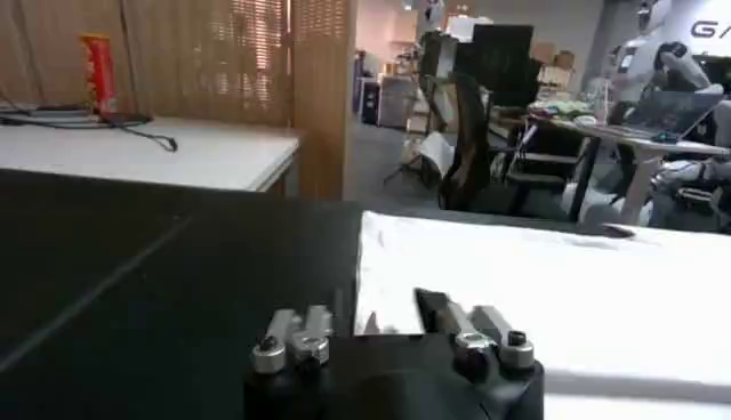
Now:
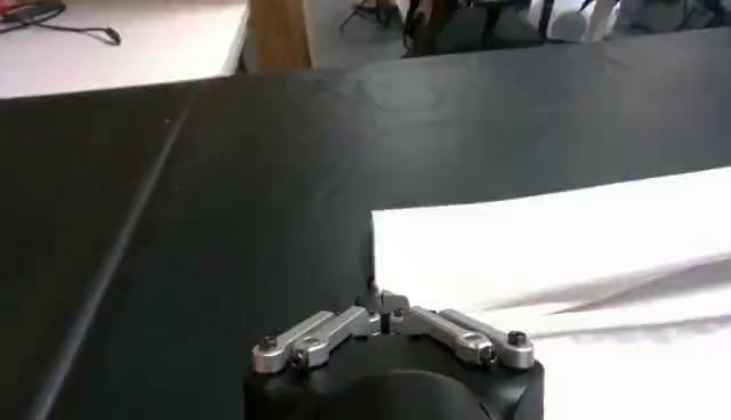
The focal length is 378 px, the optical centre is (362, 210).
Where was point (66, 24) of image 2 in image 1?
[144, 131]
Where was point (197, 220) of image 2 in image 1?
[142, 313]
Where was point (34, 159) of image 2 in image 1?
[37, 223]
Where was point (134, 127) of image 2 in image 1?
[141, 215]
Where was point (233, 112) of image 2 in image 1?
[236, 220]
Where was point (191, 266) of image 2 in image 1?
[106, 361]
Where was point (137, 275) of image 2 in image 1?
[44, 358]
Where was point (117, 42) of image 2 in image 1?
[173, 149]
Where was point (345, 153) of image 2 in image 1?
[324, 279]
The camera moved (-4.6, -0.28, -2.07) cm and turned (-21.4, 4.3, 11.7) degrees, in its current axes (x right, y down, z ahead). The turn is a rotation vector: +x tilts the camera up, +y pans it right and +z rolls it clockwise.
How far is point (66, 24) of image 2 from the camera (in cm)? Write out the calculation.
Match in image 1: (144, 131)
Lens distortion: small
With the camera's turn undone = (144, 131) rotated by (21.4, -4.3, -11.7) degrees = (38, 18)
Disparity in x = 38 - 66 = -28 px
Pixels from centre = 38 - 362 = -324 px
Depth = (focal length · move right - pixels from centre · move ahead) / disparity = (378 · (-4.6) - (-324) · (-2.07)) / (-28) = (-1738.8 - 670.68) / (-28) = -2409.48 / (-28) = 86.1 cm
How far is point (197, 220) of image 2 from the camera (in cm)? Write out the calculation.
Match in image 1: (142, 313)
Lens distortion: small
With the camera's turn undone = (142, 313) rotated by (21.4, -4.3, -11.7) degrees = (126, 216)
Disparity in x = 126 - 197 = -71 px
Pixels from centre = 126 - 362 = -236 px
Depth = (focal length · move right - pixels from centre · move ahead) / disparity = (378 · (-4.6) - (-236) · (-2.07)) / (-71) = (-1738.8 - 488.52) / (-71) = -2227.32 / (-71) = 31.4 cm
